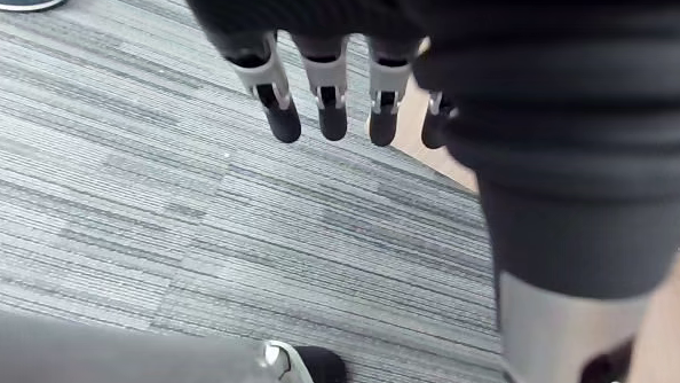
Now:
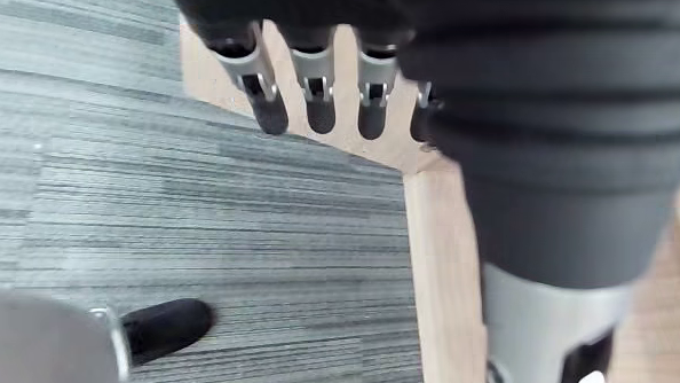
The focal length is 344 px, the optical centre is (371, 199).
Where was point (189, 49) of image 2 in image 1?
hidden
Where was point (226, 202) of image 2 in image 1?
[376, 243]
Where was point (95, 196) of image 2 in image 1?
[263, 211]
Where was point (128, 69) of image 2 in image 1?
[313, 100]
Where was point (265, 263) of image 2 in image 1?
[406, 321]
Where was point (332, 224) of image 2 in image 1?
[483, 294]
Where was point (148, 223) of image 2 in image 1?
[302, 248]
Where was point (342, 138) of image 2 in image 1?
hidden
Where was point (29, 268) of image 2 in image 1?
[189, 269]
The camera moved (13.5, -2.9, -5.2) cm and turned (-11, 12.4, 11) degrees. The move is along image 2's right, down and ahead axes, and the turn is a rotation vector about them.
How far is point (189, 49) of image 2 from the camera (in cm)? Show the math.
Match in image 1: hidden, so can't triangulate
Estimated depth ≈ 42.8 cm
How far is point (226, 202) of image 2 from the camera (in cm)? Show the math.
Match in image 1: (376, 243)
Lens distortion: small
Corrected for the turn = (376, 243) rotated by (11, -12.4, -11) degrees = (303, 183)
Parallax in x = 303 − 226 = 77 px
Pixels from centre = 303 − 371 = -68 px
Depth = (focal length × move right − pixels from centre × move ahead) / parallax = (344 × 13.5 − (-68) × (-5.2)) / 77 = (4644 − 353.6) / 77 = 4290.4 / 77 = 55.7 cm
